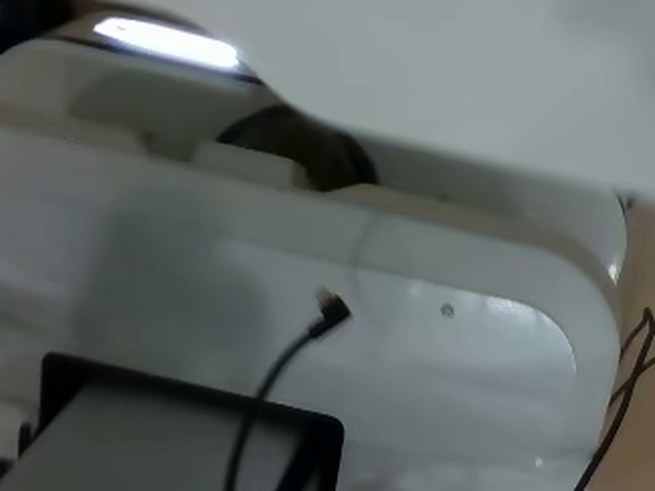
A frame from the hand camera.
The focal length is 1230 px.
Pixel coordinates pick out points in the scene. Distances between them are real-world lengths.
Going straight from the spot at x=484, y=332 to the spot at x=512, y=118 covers 11 cm.
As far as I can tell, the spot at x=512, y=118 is 41 cm from the camera.
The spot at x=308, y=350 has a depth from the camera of 51 cm.
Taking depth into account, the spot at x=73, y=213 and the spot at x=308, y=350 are 11 cm apart.
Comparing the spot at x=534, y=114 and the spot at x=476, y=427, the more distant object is the spot at x=476, y=427.
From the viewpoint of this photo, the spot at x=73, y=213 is 50 cm away.
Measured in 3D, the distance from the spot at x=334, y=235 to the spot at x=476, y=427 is 10 cm.
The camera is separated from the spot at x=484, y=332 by 49 cm.
